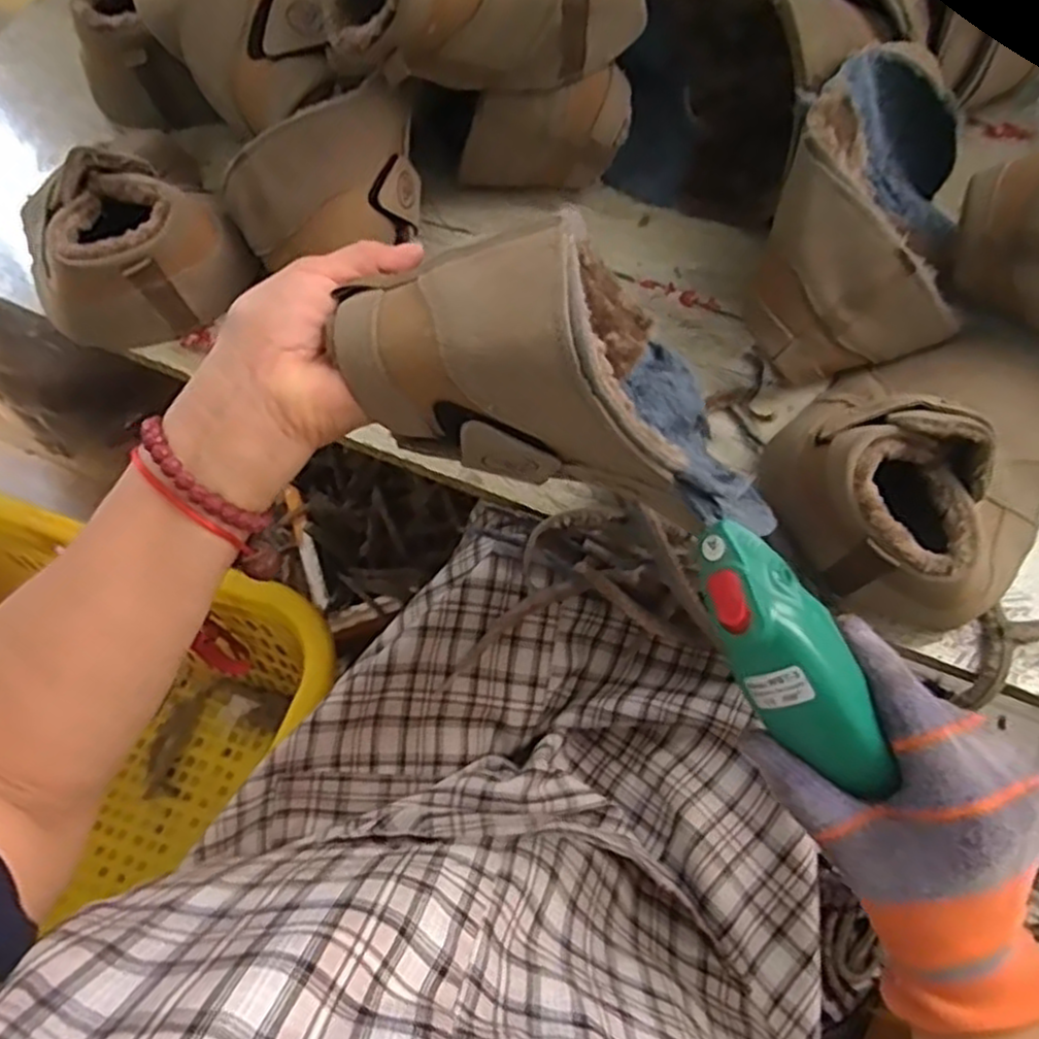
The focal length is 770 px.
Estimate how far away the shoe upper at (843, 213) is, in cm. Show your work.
Endpoints: (860, 50), (865, 368)
Physical size ~ 22.0 cm
Apparent size = sqrt((865 - 860)**2 + (368 - 50)**2) = 318 px
Depth = focal length * physical size / apparent size = 770 * 22.0 / 318 = 53.3 cm
